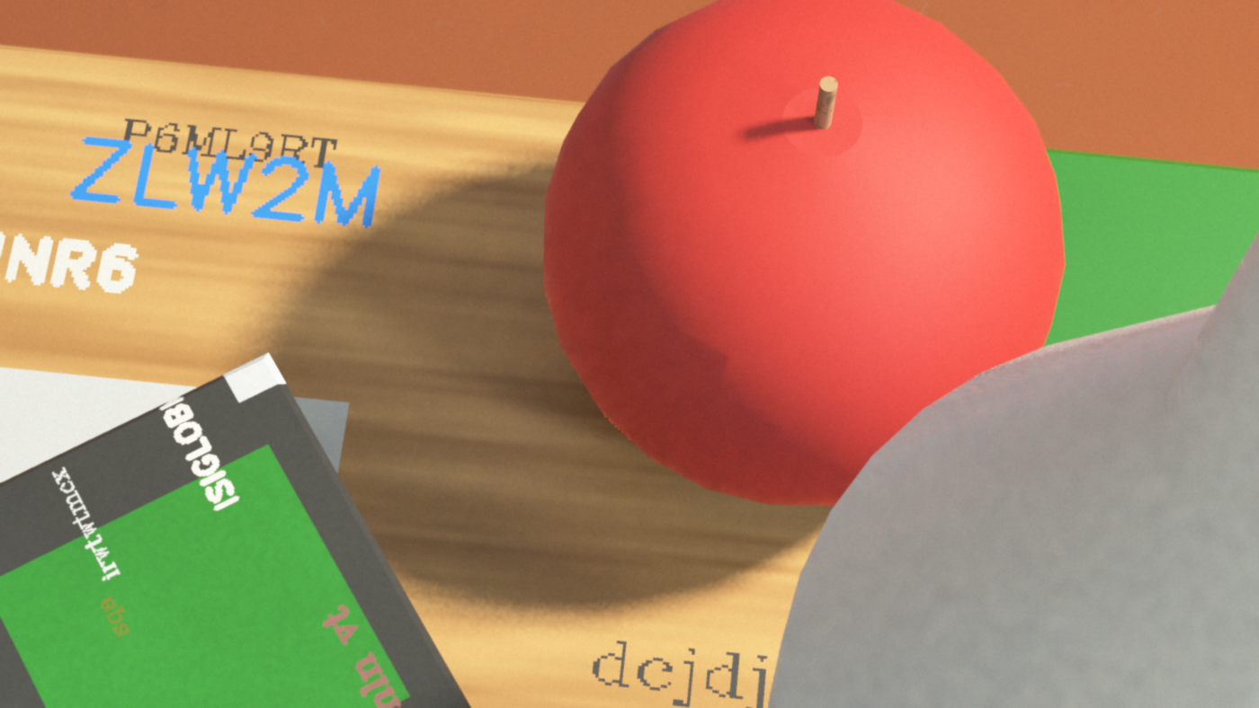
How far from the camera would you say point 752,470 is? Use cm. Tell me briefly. Somewhere near 40.2 centimetres.
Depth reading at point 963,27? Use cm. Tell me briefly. The depth is 124.6 centimetres.
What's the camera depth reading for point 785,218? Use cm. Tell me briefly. The camera is 38.3 centimetres from point 785,218.
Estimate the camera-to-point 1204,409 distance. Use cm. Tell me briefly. That's 17.3 centimetres.
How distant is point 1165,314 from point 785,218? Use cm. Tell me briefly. Around 10.3 centimetres.
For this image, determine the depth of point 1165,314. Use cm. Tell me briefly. 45.9 centimetres from the camera.
